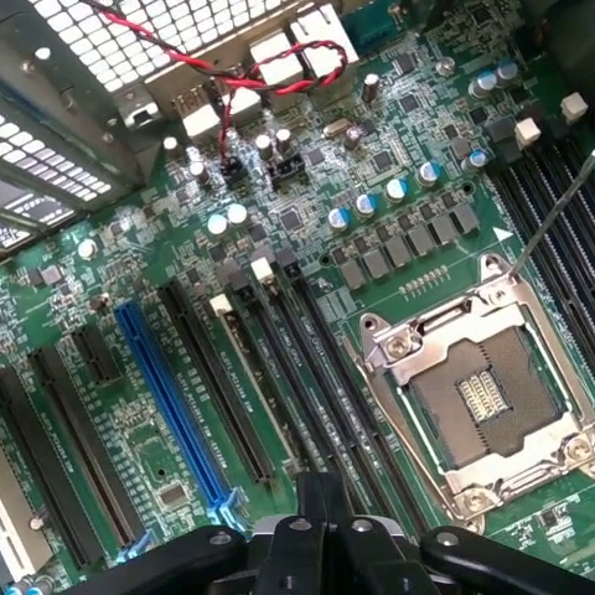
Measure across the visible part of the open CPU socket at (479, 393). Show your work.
Actual span: about 8.3 cm
Edges: (437, 308), (528, 490)
Span in pixels = sqrt((528 - 437)^2 + (490 - 308)^2) = 203 px
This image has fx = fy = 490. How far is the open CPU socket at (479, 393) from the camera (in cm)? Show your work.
Distance = focal length * actual span / span in pixels = 490 * 8.3 / 203 = 20.0 cm
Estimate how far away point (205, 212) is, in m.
0.21
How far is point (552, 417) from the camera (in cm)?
19.9
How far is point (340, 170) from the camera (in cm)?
20.7
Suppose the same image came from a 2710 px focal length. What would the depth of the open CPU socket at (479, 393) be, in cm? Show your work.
Distance = focal length * actual span / span in pixels = 2710 * 8.3 / 203 = 110.8 cm
